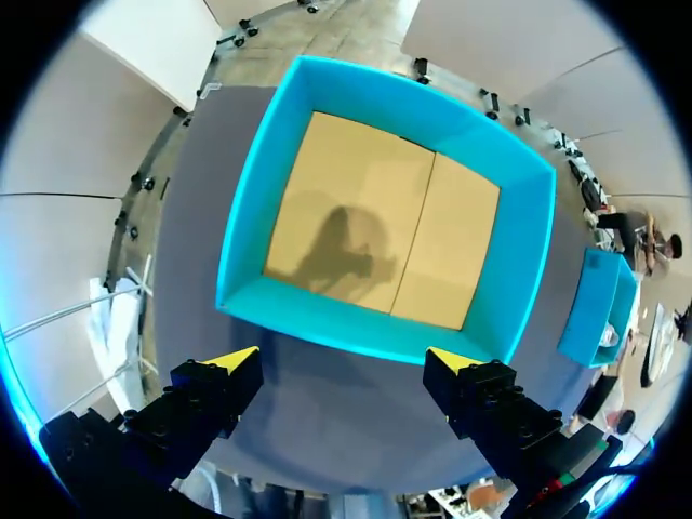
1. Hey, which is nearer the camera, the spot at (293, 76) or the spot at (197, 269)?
The nearer one is the spot at (293, 76).
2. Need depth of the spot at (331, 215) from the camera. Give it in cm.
Maybe 33.5 centimetres.
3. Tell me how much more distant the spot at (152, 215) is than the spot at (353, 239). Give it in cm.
Close to 69.7 centimetres.
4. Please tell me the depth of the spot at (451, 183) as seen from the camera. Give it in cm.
Roughly 33.3 centimetres from the viewpoint.
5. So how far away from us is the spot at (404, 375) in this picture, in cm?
Close to 38.2 centimetres.
